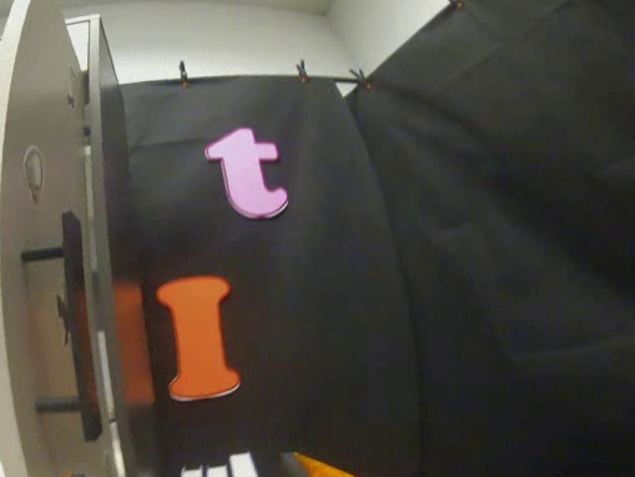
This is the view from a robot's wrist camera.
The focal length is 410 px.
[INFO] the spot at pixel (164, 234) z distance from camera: 35 in
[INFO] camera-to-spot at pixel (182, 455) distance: 29 in
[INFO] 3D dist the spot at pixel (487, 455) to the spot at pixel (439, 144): 34 in
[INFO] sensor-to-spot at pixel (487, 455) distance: 30 in
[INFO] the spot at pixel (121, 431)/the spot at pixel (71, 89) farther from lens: The spot at pixel (71, 89)
